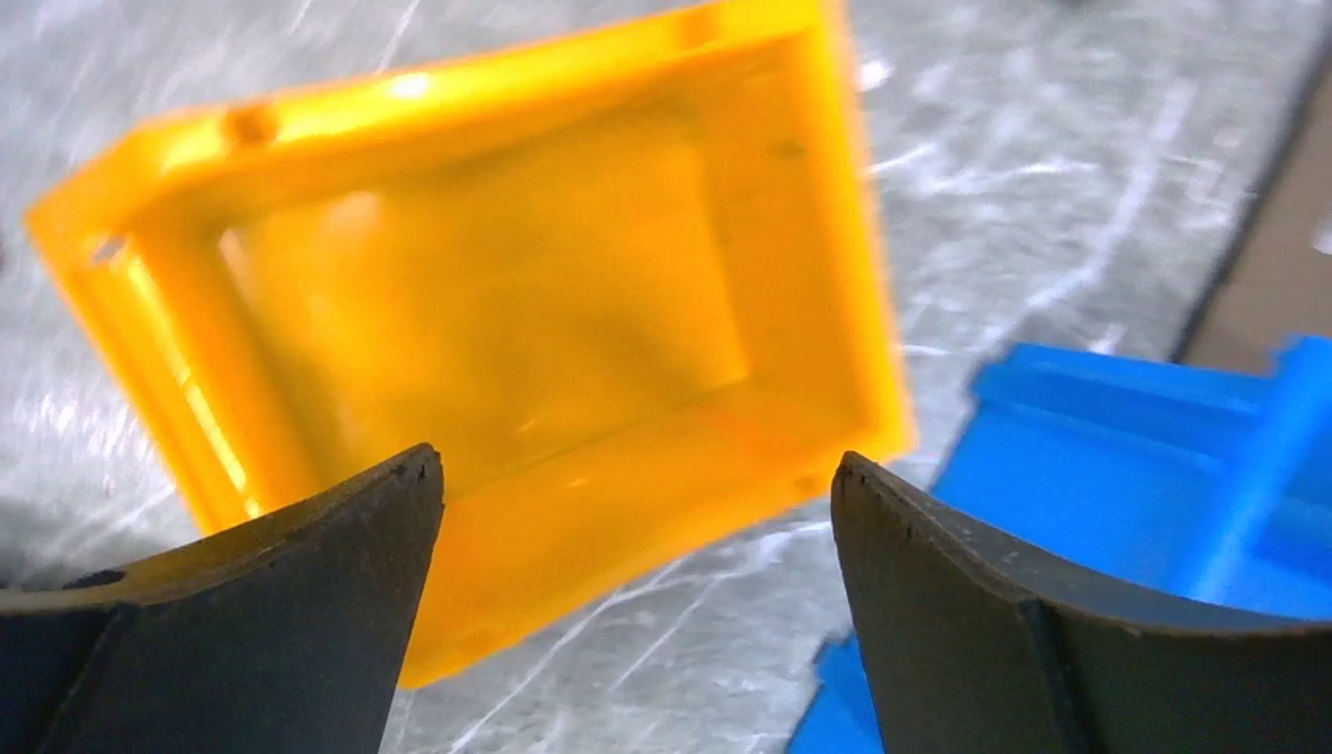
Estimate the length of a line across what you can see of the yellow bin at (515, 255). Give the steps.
Physical size ≈ 12.0 cm
Edge pixels: (425, 69), (542, 625)
Size in pixels = √((542 - 425)² + (625 - 69)²) = 568 px
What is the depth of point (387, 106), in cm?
12.5
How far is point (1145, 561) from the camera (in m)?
0.205
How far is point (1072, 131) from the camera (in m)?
0.284
